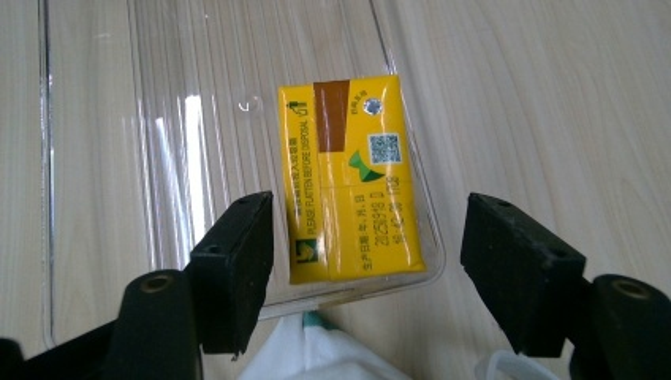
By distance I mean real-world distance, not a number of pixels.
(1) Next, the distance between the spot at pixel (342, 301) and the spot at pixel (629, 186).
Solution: They're about 20 cm apart.
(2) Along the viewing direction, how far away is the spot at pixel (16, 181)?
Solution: I'd say 22 cm.
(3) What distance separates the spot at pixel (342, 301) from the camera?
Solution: Estimated at 21 cm.
